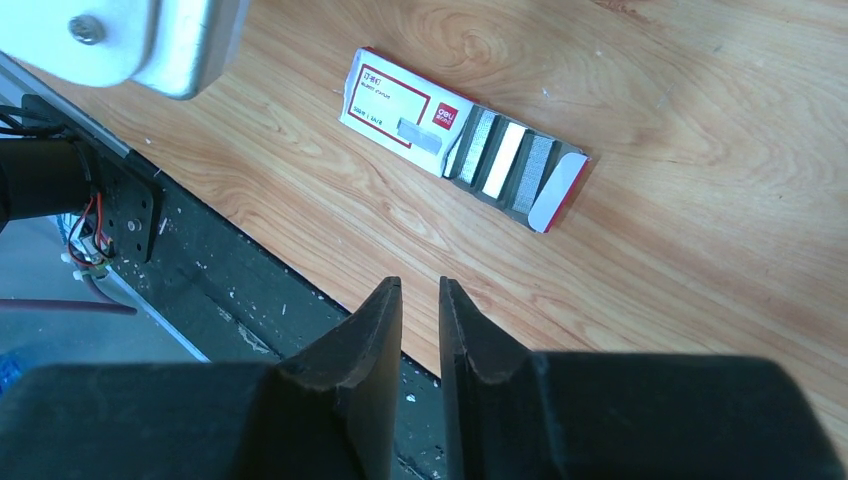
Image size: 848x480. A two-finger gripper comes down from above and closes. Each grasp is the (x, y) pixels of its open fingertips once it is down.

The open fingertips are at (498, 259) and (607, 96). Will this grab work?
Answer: No

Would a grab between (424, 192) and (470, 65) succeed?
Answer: Yes

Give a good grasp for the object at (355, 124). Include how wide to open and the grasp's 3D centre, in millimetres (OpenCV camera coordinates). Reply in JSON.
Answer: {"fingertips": [[429, 191], [481, 73]], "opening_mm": 61, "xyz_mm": [17, -49, 208]}

